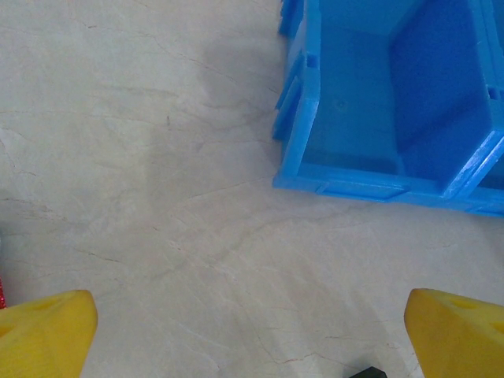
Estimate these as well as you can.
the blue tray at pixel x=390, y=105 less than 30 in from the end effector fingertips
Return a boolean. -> True
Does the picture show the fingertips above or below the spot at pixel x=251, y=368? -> Above
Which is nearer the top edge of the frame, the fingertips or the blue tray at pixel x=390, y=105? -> The blue tray at pixel x=390, y=105
